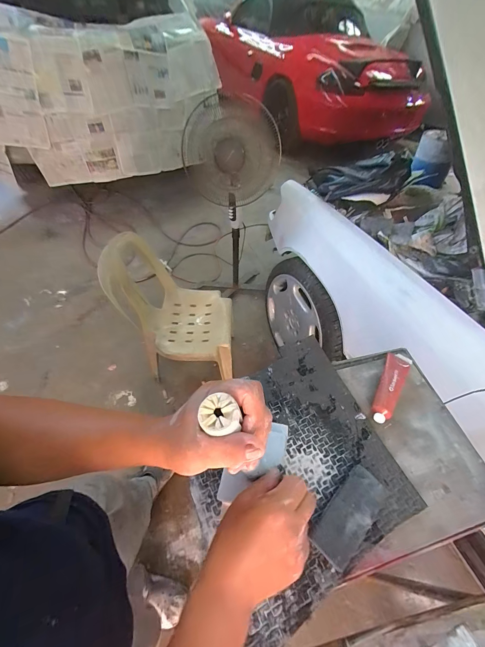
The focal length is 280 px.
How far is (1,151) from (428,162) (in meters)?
2.729

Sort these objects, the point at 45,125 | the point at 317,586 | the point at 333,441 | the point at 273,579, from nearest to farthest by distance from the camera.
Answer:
the point at 273,579
the point at 317,586
the point at 333,441
the point at 45,125

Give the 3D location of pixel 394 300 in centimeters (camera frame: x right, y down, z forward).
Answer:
(54.3, -8.2, 101.4)

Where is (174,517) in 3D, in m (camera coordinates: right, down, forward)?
(-0.283, 0.807, 1.183)

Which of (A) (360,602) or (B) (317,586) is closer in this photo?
(B) (317,586)

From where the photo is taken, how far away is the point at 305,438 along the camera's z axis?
1.688ft

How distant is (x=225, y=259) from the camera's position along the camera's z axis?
88.58 inches

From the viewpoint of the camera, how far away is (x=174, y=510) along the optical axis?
119.3 cm

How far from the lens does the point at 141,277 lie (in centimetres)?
204.9

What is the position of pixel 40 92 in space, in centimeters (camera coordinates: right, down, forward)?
(-137.5, -157.2, 192.9)

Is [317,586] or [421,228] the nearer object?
[317,586]

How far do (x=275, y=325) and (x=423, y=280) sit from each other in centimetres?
78.9

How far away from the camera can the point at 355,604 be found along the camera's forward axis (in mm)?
1015

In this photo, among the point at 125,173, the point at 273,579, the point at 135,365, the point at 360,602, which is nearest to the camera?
the point at 273,579

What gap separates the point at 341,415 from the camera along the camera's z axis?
539 millimetres

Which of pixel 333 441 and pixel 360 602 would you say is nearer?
pixel 333 441

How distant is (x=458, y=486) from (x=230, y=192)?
51.60 inches

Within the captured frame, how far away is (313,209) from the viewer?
1.210 metres

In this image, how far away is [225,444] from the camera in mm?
214

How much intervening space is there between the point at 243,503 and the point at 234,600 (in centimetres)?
7.6

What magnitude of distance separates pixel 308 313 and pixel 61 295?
166.1 cm

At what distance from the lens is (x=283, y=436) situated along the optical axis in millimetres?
401

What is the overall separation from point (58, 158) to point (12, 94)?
1.349 feet
